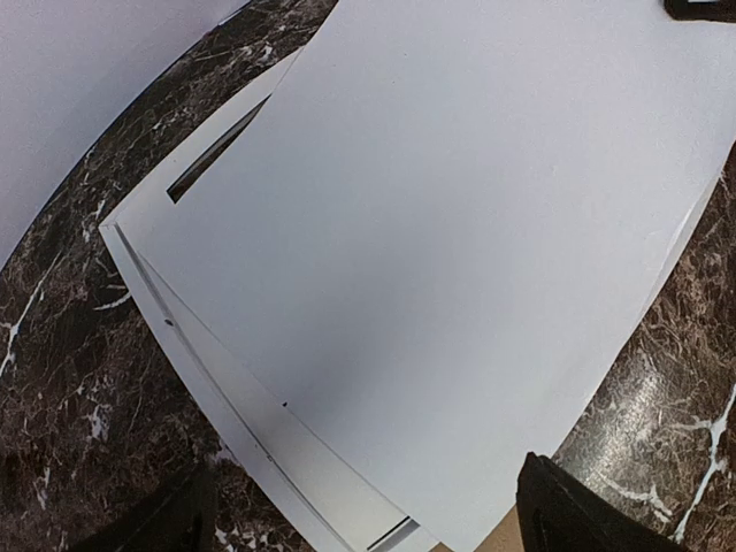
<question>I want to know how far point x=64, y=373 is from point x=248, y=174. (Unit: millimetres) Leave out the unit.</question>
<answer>230</answer>
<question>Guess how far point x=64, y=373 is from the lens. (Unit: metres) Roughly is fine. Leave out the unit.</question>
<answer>0.26</answer>
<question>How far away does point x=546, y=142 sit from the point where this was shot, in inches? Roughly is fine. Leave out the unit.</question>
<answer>9</answer>
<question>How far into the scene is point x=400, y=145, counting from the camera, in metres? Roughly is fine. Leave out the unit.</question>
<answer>0.24</answer>
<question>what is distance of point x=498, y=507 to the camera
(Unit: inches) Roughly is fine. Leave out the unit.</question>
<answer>7</answer>
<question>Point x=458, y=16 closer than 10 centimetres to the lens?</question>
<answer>Nope</answer>
